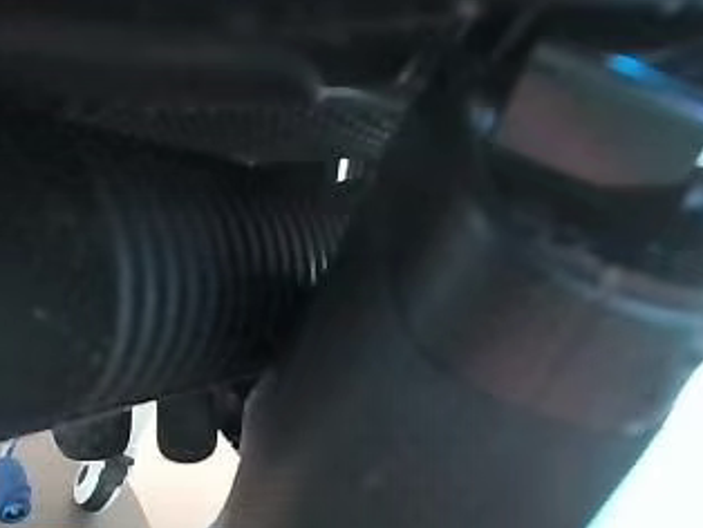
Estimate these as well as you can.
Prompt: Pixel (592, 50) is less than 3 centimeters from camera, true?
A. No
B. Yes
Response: A

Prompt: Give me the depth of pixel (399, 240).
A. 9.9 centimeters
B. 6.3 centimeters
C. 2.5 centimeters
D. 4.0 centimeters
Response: B

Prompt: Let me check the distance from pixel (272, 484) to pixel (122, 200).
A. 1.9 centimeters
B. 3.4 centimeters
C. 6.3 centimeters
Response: B

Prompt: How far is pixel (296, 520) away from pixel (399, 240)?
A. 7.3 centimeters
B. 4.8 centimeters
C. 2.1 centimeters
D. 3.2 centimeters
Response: D

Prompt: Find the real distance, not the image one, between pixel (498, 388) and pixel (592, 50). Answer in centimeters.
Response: 2.7 centimeters

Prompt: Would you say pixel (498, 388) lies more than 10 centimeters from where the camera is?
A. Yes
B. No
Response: B

